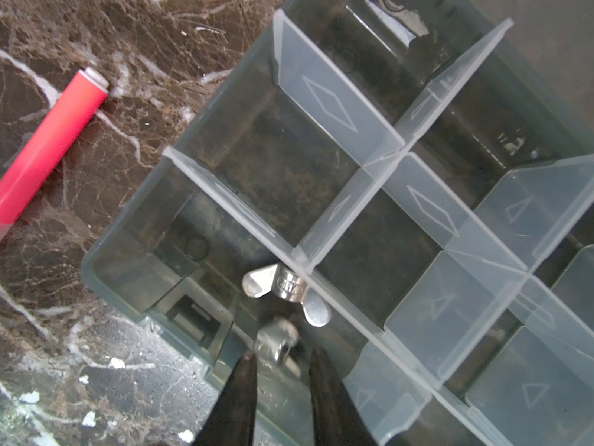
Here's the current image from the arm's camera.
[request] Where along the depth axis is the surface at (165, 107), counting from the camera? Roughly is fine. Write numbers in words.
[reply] fifteen centimetres
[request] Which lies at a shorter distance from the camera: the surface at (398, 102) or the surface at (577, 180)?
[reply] the surface at (577, 180)
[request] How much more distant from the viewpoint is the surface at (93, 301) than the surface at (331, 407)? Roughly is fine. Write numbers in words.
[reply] nine centimetres
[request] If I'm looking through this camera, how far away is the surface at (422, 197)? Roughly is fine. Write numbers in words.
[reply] thirteen centimetres
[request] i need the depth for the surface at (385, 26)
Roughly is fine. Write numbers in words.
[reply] fifteen centimetres
